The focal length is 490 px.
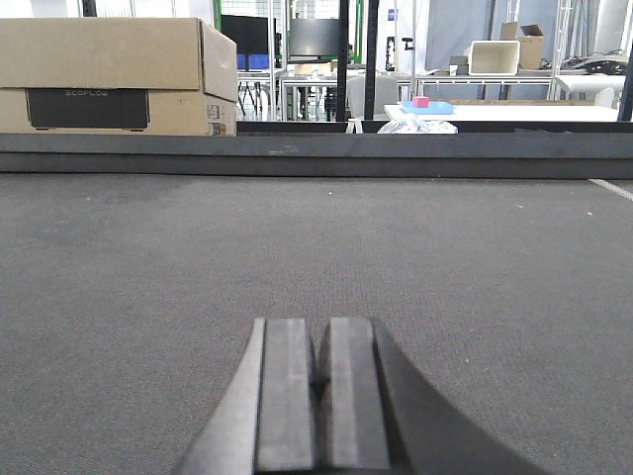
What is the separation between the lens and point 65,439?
0.318 metres

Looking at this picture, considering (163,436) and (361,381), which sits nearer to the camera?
(361,381)

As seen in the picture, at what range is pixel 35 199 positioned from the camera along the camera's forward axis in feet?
2.647

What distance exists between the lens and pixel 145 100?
942 mm

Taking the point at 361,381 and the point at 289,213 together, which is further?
the point at 289,213

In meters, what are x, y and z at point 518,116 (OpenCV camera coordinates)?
(0.828, -0.431, 2.013)

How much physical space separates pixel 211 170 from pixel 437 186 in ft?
1.406

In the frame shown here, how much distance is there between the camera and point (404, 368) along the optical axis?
0.098 metres

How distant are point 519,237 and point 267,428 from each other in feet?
2.034

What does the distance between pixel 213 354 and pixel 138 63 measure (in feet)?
2.308

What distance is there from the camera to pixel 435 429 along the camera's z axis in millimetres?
78

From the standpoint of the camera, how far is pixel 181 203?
2.585 ft

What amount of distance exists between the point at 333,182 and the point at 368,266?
359 millimetres

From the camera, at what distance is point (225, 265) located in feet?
1.851

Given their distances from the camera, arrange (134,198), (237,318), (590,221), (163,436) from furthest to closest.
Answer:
(134,198) → (590,221) → (237,318) → (163,436)

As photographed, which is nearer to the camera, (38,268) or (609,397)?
(609,397)

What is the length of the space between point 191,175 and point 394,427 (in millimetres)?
912

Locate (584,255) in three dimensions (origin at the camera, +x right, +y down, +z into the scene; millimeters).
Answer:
(317, 40, 584)

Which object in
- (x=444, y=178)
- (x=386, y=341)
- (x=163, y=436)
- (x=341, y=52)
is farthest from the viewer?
(x=341, y=52)

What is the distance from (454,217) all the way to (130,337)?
1.557ft

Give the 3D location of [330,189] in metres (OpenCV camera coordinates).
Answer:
(0.026, -0.056, 0.854)

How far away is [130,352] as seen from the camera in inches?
15.98

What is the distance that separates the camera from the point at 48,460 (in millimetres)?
302
